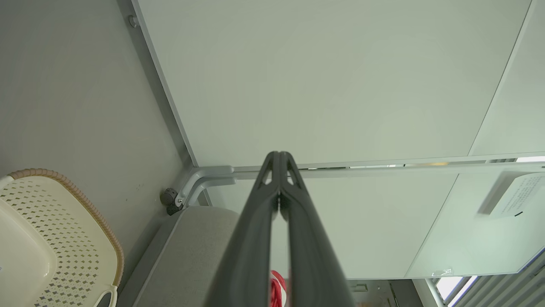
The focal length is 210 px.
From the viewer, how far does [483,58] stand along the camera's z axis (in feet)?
1.996

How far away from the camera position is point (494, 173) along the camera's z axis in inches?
33.29

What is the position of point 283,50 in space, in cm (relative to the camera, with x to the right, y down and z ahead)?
(3.4, -30.1, 64.7)

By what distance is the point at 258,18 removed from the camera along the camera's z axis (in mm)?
601

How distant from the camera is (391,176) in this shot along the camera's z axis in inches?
35.57

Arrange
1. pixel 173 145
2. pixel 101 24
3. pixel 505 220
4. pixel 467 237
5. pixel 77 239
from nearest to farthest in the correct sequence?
1. pixel 77 239
2. pixel 101 24
3. pixel 173 145
4. pixel 505 220
5. pixel 467 237

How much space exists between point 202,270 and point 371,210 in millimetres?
826

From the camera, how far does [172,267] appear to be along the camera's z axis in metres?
0.559

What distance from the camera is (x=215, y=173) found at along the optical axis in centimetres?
93.4

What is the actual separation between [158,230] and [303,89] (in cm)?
72.6

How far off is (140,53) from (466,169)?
133.3 cm

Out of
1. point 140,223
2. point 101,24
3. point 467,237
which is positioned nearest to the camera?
point 101,24

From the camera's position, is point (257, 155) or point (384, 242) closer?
point (257, 155)

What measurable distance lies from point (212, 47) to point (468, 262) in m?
1.814

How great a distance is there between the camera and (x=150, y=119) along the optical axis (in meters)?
0.744

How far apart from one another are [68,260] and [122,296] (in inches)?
7.36

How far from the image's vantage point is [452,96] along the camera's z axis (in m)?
0.682

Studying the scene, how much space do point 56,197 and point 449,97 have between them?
105.8 cm

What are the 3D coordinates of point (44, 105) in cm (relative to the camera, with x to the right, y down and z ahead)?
(-48.5, -8.8, 41.6)

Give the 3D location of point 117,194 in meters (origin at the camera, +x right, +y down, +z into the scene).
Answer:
(-0.451, 0.137, 0.594)

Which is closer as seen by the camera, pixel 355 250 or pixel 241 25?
pixel 241 25

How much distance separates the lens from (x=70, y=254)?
0.417 metres
